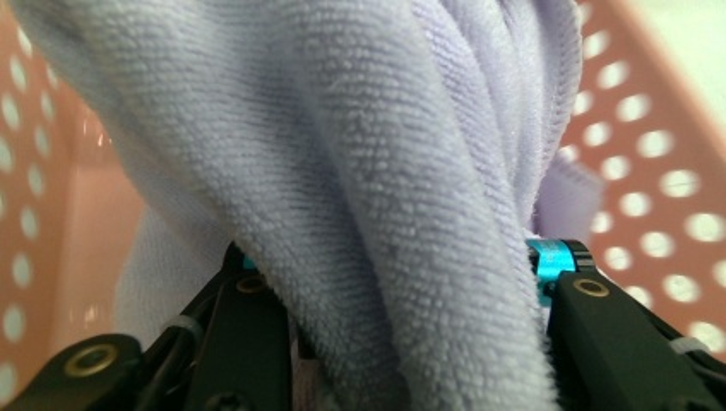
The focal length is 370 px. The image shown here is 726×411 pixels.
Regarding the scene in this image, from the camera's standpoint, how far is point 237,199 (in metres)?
0.064

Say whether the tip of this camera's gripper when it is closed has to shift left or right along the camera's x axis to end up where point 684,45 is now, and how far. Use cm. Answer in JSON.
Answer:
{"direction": "right", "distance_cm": 25.4}

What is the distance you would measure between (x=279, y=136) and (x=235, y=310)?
32mm

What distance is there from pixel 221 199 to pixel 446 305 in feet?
0.134

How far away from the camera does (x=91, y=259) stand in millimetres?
147

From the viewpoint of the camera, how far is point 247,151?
0.209ft

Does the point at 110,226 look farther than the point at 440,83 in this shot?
Yes

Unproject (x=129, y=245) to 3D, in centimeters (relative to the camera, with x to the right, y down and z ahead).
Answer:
(-9.6, 1.7, 15.2)

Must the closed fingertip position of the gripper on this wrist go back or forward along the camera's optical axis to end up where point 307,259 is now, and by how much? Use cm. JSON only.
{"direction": "back", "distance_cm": 4.7}

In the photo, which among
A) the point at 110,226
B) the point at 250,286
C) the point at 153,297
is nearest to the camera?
the point at 250,286

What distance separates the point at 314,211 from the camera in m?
0.066

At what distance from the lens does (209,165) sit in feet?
0.204

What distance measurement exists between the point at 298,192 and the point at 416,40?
0.105 feet

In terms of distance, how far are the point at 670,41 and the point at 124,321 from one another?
414mm

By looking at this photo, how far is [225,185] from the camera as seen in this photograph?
2.48 inches

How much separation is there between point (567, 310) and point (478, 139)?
0.036 metres

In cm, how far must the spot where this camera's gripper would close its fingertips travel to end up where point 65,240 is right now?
13.4

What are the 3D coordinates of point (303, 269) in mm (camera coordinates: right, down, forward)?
(-11, 11, 66)

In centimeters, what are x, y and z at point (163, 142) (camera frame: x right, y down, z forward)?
(-3.4, -1.1, 6.2)

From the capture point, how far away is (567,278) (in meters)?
0.075

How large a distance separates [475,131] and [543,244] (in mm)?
37

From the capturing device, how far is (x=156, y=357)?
63 mm

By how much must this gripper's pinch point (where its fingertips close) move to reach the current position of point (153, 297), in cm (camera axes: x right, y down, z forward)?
(-8.1, 2.4, 1.2)

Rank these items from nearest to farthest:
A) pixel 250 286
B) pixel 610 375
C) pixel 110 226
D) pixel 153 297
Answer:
pixel 610 375 → pixel 250 286 → pixel 153 297 → pixel 110 226

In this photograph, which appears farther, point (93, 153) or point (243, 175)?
point (93, 153)

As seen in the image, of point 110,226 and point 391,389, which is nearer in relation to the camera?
point 391,389

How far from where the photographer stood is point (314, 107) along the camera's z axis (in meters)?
0.061
